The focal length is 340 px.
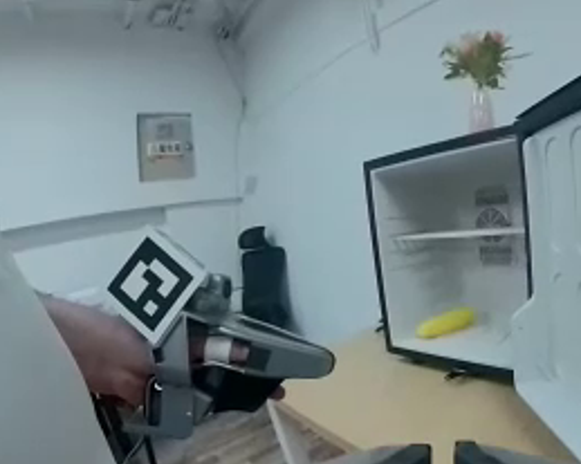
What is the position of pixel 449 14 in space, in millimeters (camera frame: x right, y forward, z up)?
(610, 1308, 1005)

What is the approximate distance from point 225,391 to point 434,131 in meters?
1.450

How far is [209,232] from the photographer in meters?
3.017

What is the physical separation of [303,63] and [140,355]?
2360 mm

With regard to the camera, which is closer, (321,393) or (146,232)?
(146,232)

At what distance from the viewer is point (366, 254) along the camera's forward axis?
75.04 inches

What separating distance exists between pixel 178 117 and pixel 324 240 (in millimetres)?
1649

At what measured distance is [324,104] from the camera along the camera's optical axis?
212.8 cm

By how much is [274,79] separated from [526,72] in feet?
6.379

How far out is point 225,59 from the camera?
3125 millimetres

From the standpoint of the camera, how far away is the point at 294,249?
2.581 metres

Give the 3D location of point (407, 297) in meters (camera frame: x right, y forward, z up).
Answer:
(0.270, 0.776, -0.155)

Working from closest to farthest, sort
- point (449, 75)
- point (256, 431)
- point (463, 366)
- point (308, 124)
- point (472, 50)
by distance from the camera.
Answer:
point (463, 366), point (472, 50), point (449, 75), point (256, 431), point (308, 124)

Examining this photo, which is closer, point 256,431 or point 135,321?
point 135,321

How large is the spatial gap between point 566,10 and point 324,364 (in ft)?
4.692

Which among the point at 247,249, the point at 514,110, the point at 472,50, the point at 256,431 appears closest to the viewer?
the point at 472,50

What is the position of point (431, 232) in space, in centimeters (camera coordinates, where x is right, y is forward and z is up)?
(35.0, 82.0, 0.6)

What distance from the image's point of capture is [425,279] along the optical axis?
0.805m

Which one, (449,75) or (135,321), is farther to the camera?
(449,75)

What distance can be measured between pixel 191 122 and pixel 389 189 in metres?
2.581

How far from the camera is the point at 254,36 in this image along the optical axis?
2.885 meters

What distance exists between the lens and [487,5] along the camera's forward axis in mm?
1144

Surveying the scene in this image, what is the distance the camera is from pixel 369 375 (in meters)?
0.730
